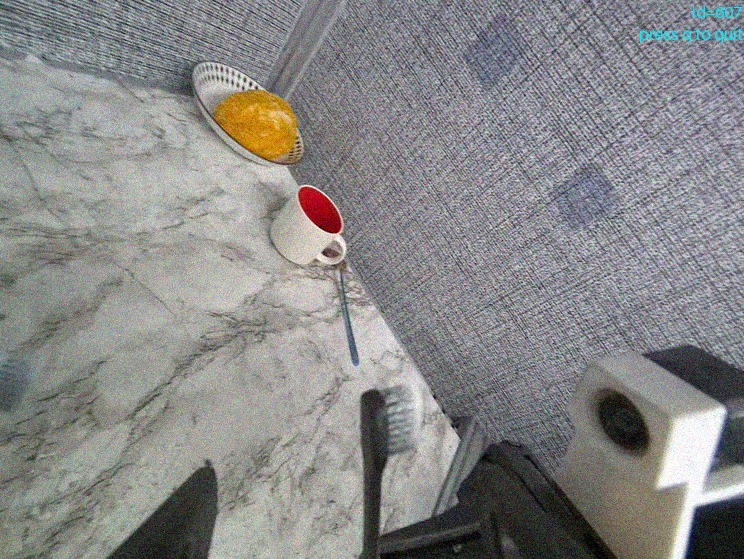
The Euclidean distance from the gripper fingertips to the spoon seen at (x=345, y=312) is 424mm.
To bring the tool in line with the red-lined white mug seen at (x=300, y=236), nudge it left.
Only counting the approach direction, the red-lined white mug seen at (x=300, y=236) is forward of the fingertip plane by 380mm.
